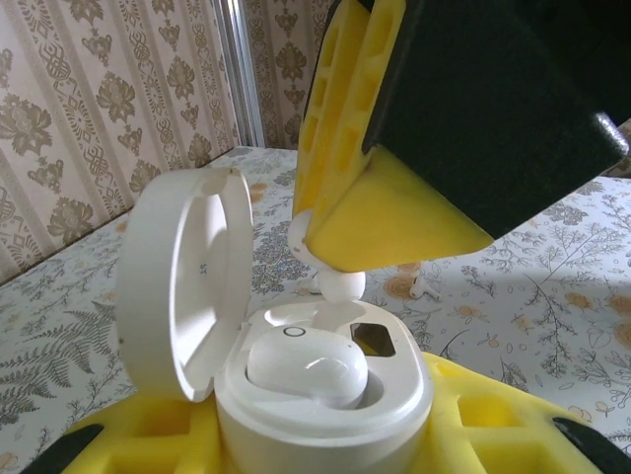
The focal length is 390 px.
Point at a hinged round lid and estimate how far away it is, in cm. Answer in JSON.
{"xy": [188, 286], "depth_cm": 7.9}
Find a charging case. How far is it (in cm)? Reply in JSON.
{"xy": [325, 409], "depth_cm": 5.7}
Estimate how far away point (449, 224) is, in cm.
7.7
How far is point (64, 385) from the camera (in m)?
0.326
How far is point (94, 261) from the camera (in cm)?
48.9
